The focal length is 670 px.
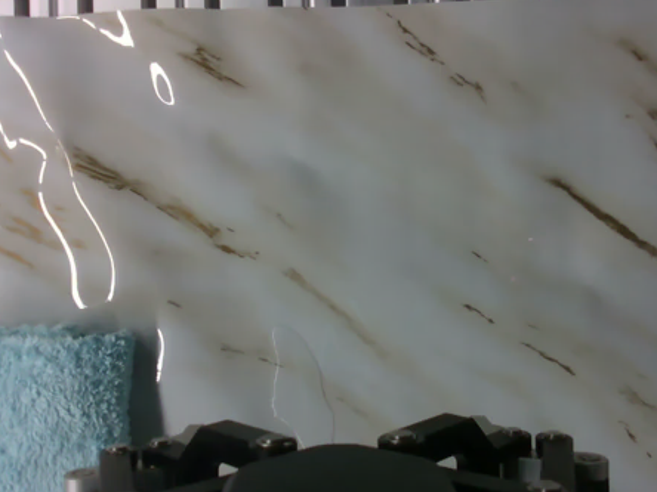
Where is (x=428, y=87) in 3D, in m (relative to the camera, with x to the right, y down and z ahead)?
(0.063, -0.099, 0.416)

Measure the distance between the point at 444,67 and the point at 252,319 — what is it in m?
0.199

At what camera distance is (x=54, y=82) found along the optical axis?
1.370ft

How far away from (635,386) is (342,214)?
21.4 centimetres

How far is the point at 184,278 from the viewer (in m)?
0.419

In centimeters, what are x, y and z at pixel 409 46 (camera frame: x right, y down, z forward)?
(5.0, -12.5, 41.6)

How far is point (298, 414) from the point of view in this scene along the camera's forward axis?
16.56 inches

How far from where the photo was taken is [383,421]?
0.420 meters

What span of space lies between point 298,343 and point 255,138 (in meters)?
0.131

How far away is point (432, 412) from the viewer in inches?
16.51

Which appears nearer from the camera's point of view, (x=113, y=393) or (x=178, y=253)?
(x=113, y=393)

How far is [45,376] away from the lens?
38.0 cm

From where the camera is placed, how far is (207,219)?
0.418 meters

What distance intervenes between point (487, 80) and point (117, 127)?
232 millimetres

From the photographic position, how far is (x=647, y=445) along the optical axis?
1.373 feet

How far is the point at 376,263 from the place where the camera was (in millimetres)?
417

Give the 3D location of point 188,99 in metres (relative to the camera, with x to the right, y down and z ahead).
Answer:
(-0.087, -0.091, 0.416)

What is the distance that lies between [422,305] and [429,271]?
0.86 inches

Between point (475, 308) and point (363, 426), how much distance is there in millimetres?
102

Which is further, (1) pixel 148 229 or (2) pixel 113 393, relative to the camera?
(1) pixel 148 229
